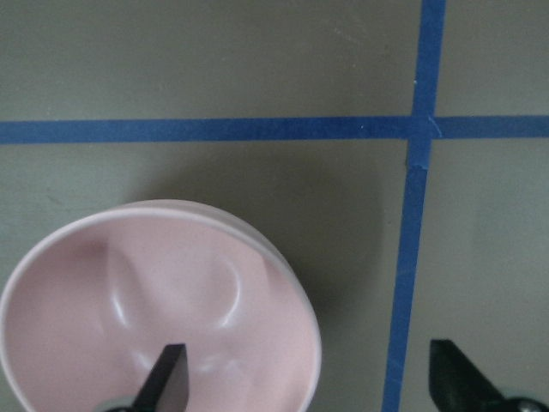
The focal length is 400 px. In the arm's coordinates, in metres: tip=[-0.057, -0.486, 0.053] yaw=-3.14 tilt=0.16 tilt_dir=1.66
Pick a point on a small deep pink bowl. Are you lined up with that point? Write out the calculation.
Small deep pink bowl: at (135, 278)
Spot straight below the gripper: (299, 297)
Gap right in the picture ~ -0.082 m
Gap up in the picture ~ 0.013 m
Picture right, in the arm's axes = (cos(yaw), sin(yaw)) = (cos(-3.14), sin(-3.14)) = (-1.000, -0.002)
Picture up, in the arm's axes = (-sin(yaw), cos(yaw)) = (0.002, -1.000)
Move = gap right * picture right + gap up * picture up = -0.082 * (-1.000, -0.002) + 0.013 * (0.002, -1.000) = (0.082, -0.013) m
Goal = tip + move = (-0.057, -0.486) + (0.082, -0.013) = (0.025, -0.499) m
Length of the move = sqrt(0.082**2 + (-0.013)**2) = 0.083 m
Lined up (within 0.02 m)? 0.083 >= 0.02, so no
